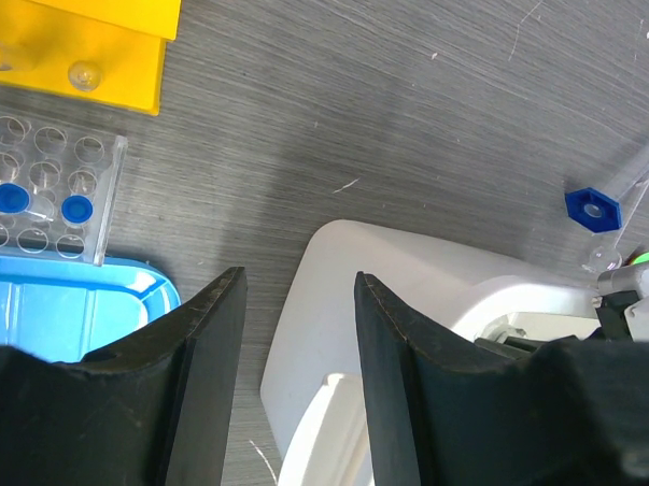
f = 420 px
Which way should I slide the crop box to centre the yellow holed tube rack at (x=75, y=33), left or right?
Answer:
left
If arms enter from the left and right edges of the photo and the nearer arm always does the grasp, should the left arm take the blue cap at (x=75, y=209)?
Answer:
yes
